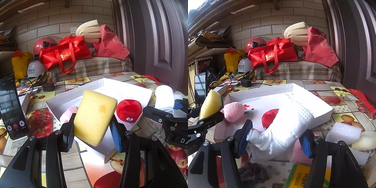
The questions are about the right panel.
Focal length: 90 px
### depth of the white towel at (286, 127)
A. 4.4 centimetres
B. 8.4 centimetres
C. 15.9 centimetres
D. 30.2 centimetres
B

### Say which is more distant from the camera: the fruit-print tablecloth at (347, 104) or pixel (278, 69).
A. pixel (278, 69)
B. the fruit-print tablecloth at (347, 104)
A

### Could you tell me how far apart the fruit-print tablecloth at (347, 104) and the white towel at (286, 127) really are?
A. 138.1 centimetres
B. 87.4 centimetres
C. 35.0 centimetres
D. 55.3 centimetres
C

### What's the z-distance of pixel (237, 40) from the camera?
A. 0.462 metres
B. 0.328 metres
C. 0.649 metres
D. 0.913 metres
D

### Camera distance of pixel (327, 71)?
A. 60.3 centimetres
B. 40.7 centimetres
A

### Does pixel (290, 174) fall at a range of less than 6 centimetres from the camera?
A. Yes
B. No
B

